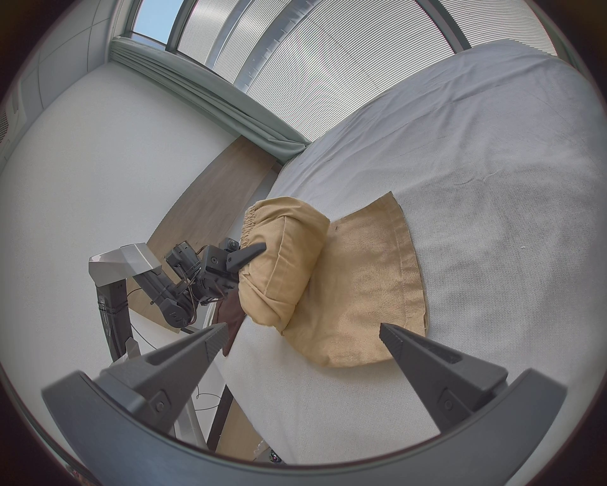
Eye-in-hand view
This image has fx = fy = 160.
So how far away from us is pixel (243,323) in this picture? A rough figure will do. 0.44 m.
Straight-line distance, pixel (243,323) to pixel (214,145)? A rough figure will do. 1.33 m.
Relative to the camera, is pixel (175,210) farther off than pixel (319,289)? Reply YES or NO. YES.
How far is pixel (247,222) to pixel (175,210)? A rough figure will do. 0.91 m.
